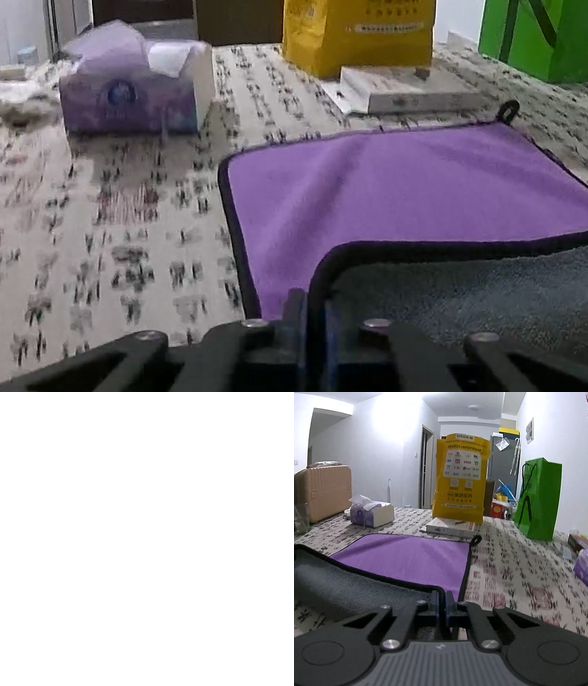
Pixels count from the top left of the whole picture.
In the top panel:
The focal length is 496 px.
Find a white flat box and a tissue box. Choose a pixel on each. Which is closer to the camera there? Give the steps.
White flat box: pixel (413, 92), depth: about 48.7 cm
Tissue box: pixel (135, 89), depth: about 40.7 cm
Comparison: 40.7 < 48.7
Closer: tissue box
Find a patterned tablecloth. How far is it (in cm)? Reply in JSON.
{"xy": [23, 242], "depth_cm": 28.3}
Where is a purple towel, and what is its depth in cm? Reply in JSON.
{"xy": [406, 182], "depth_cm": 35.8}
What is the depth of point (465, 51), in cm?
75.9
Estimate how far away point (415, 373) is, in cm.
7.9
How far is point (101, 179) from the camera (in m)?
0.359
